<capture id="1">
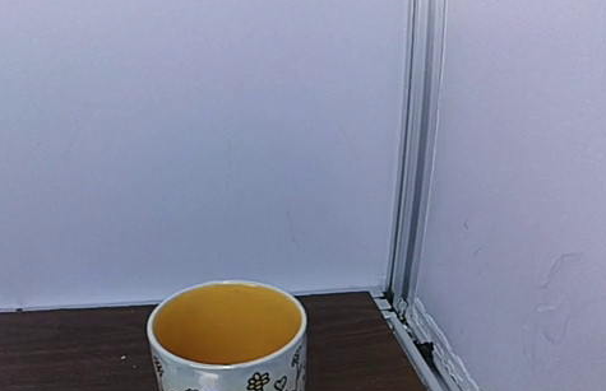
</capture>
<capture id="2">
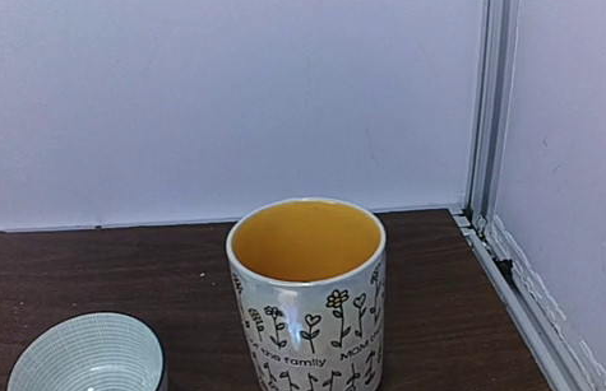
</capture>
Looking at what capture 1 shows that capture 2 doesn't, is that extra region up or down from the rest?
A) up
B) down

A) up

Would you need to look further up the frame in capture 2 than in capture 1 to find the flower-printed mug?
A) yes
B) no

A) yes

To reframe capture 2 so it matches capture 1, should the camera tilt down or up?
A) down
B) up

B) up

